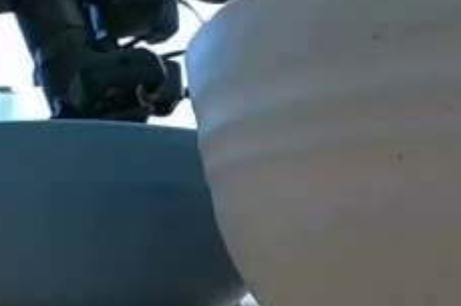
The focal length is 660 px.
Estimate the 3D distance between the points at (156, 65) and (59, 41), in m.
0.10
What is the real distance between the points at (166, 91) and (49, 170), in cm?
12.1
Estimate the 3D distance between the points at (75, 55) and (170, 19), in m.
0.11
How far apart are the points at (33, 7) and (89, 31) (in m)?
0.05
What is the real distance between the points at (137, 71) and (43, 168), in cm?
17.0
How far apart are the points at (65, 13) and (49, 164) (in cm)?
12.7
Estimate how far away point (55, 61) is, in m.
0.51
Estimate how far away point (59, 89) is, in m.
0.50
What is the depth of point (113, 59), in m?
0.45
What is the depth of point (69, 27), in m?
0.51
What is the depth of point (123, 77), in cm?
44.3
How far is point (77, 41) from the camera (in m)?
0.51
